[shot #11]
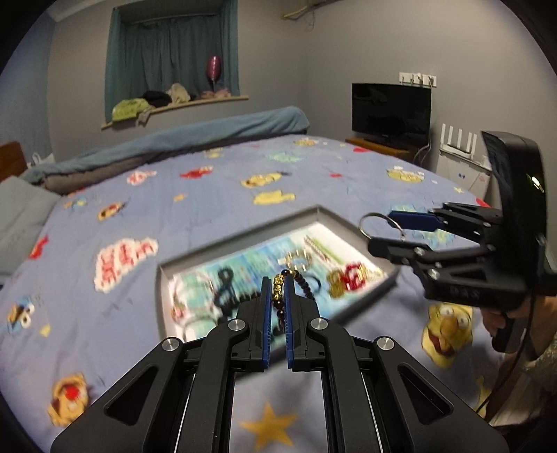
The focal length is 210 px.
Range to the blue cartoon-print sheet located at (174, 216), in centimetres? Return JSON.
{"value_cm": 46.6}

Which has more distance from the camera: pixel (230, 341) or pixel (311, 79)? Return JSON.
{"value": "pixel (311, 79)"}

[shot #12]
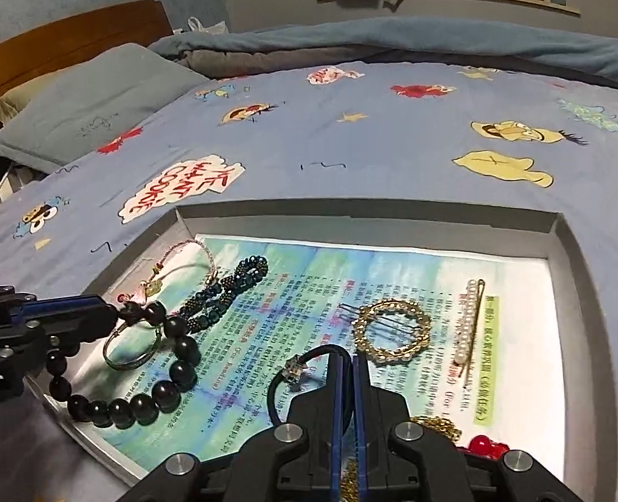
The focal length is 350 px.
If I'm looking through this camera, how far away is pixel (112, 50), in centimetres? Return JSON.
{"value_cm": 97.2}

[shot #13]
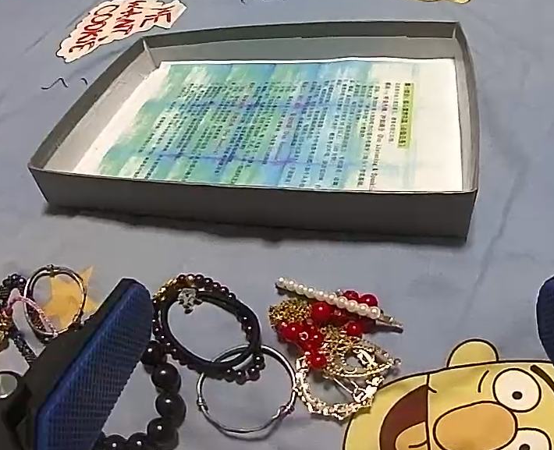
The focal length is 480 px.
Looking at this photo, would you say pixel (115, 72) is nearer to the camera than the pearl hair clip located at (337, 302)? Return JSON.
{"value": false}

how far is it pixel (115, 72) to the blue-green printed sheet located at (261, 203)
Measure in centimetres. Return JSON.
{"value_cm": 23.1}

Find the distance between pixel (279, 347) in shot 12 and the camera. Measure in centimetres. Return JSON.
{"value_cm": 17.7}

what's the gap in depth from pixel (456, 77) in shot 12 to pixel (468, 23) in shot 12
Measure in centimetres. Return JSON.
{"value_cm": 13.5}

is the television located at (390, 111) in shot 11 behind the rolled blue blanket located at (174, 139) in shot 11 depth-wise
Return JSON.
{"value": true}

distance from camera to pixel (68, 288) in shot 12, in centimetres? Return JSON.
{"value_cm": 27.9}

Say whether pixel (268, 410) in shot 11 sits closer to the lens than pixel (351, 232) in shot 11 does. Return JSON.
{"value": true}

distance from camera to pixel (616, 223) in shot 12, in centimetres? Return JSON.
{"value_cm": 19.4}

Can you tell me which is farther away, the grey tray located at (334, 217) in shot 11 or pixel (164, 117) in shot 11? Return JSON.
{"value": "pixel (164, 117) in shot 11"}

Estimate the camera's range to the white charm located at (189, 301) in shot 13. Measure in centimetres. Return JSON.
{"value_cm": 25.9}

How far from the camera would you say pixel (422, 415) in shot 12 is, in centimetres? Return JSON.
{"value_cm": 12.8}

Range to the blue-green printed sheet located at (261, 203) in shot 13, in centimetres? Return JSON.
{"value_cm": 26.2}

